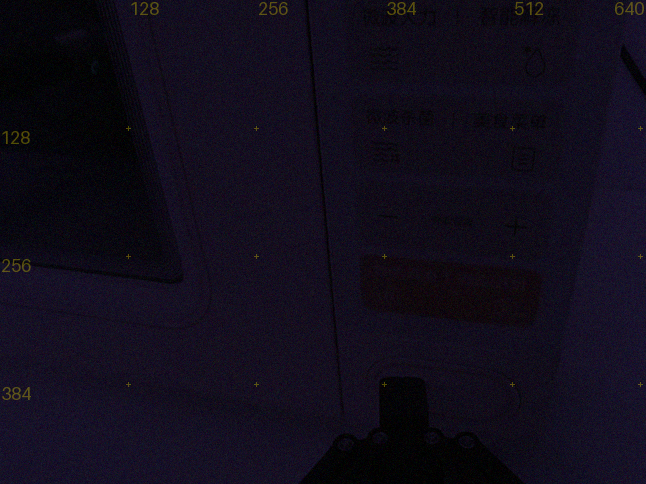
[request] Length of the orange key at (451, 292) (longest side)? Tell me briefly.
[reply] The length of the orange key at (451, 292) is about 57 mm.
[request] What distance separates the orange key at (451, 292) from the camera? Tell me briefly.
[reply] Seen from the camera, the orange key at (451, 292) lies at a depth of 158 mm.
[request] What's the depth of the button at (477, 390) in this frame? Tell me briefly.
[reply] From where the picture was taken, the button at (477, 390) is about 177 mm away.
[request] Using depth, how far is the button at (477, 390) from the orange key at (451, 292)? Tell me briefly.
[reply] distance from the button at (477, 390) to the orange key at (451, 292) is roughly 45 mm
